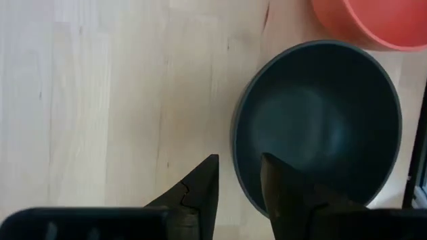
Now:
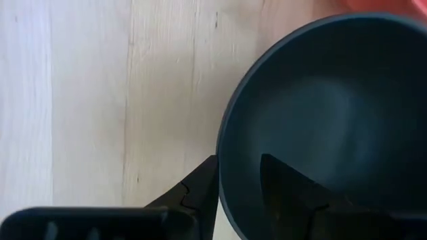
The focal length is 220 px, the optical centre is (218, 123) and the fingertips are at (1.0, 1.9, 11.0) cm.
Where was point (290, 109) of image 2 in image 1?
[284, 109]
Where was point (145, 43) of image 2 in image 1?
[176, 61]
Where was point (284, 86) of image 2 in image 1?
[278, 91]
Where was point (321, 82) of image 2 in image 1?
[303, 90]
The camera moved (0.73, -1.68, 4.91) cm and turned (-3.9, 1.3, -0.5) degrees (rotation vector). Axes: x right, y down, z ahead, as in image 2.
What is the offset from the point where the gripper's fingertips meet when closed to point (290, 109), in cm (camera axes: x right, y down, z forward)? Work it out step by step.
Same point in image 1: (284, 109)
Lens distortion: small, but the point shifts too little to triangulate reliably
Depth by eye ≈ 15.0 cm
Right of the camera = (x - centre x) · depth / focal length = (290 - 218) · 15.0 / 220 = 4.9 cm
Down from the camera = (y - centre y) · depth / focal length = (109 - 123) · 15.0 / 220 = -1.0 cm
Offset = (right, down, depth) - fingertips = (4.9, -1.0, 15.0) - (1.0, 1.9, 11.0) = (3.9, -2.9, 4.0) cm
Between the fingers? no
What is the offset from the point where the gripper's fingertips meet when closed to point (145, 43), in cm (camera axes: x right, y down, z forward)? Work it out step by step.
Same point in image 1: (176, 61)
Lens distortion: small
Without the rotation = (176, 61) rotated by (3.9, -1.3, 0.5) degrees = (170, 44)
Shift in x = 170 - 145 = 25 px
Pixels from centre = 170 - 218 = -48 px
Depth = (focal length · move right - pixels from centre · move ahead) / shift = (220 · 0.73 - (-48) · 4.91) / 25 = (160.6 - (-235.68)) / 25 = 396.28 / 25 = 15.9 cm
Right of the camera = (x - centre x) · depth / focal length = (145 - 218) · 15.9 / 220 = -5.3 cm
Down from the camera = (y - centre y) · depth / focal length = (43 - 123) · 15.9 / 220 = -5.8 cm
Offset = (right, down, depth) - fingertips = (-5.3, -5.8, 15.9) - (1.0, 1.9, 11.0) = (-6.3, -7.7, 4.9) cm
Between the fingers? no
